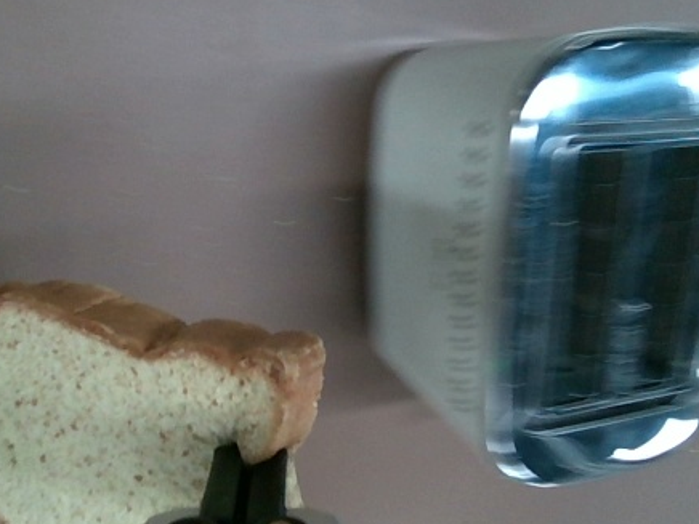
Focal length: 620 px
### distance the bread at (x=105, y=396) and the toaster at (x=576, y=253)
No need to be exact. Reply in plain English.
Measured in 3D, the distance from the bread at (x=105, y=396) to the toaster at (x=576, y=253) is 25 centimeters.

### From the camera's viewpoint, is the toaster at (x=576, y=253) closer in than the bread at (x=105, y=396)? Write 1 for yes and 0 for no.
0

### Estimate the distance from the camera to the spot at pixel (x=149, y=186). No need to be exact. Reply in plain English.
The depth of the spot at pixel (x=149, y=186) is 40 centimeters.

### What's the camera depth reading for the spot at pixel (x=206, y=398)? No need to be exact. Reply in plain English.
The spot at pixel (x=206, y=398) sits 15 centimeters from the camera.

